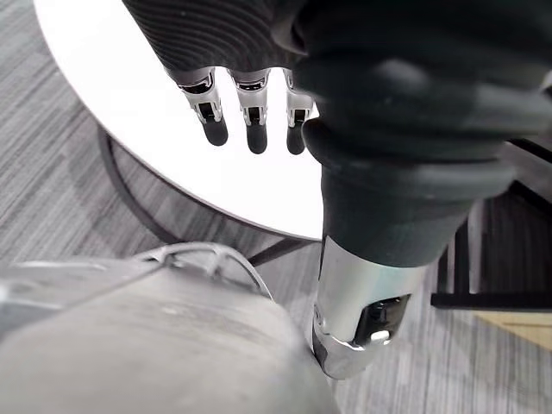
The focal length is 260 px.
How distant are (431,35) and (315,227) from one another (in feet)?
0.828

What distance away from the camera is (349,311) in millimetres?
92

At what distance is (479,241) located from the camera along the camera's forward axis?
0.961 meters

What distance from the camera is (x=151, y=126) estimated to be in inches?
10.72

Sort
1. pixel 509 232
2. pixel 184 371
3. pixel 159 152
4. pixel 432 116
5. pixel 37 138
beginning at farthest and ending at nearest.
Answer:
pixel 509 232, pixel 37 138, pixel 159 152, pixel 184 371, pixel 432 116

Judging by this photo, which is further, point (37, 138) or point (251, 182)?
point (37, 138)

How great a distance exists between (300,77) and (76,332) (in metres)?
0.165

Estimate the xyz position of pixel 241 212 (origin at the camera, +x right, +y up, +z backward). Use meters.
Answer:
(-0.042, 0.002, -0.267)

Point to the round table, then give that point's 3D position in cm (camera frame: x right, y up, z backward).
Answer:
[130,77], at (-16.7, 15.0, -28.6)

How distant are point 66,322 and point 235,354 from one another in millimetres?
94

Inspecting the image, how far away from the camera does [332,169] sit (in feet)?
0.215

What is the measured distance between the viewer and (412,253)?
72mm

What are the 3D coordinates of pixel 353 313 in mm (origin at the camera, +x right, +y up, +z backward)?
(25, -35, -92)

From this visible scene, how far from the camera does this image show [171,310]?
168mm

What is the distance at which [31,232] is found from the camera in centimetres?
51.4

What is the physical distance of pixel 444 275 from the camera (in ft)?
2.741

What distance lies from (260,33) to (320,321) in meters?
0.101

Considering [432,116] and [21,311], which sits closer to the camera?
[432,116]
